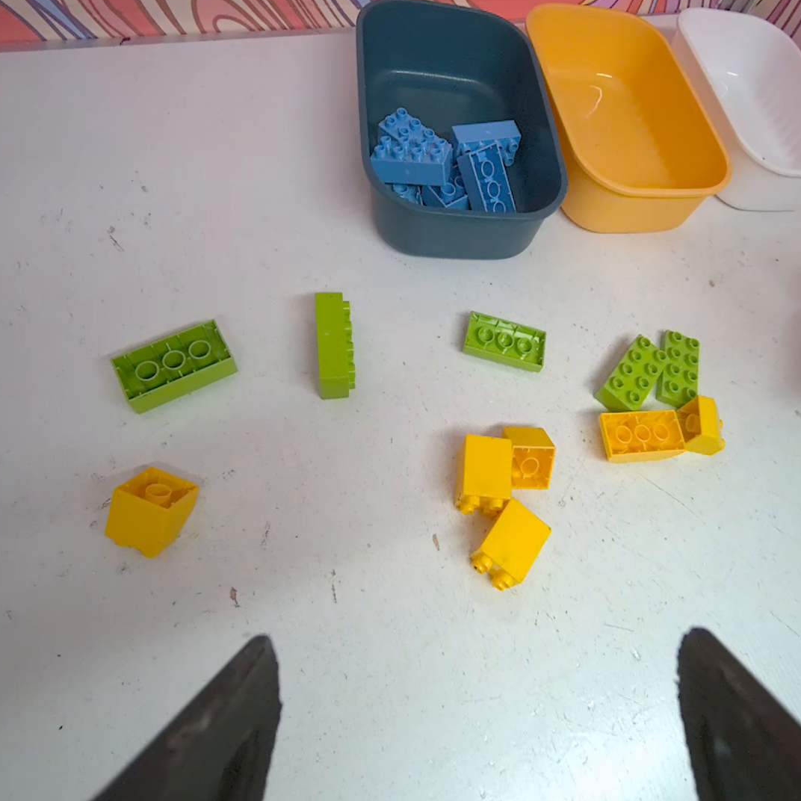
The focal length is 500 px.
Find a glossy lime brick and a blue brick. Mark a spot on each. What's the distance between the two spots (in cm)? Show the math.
Glossy lime brick: pixel (181, 362), depth ≈ 32.3 cm
Blue brick: pixel (406, 163), depth ≈ 41.4 cm
Offset across the image ≈ 20.5 cm
Depth offset = 41.4 − 32.3 = 9.1 cm
Distance = √(offset across the image² + depth offset²) = √(20.5² + 9.1²) = 22.4 cm
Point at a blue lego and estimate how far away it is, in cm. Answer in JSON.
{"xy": [480, 166], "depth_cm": 41.8}
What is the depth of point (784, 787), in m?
0.064
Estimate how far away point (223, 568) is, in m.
0.299
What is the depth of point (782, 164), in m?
0.601
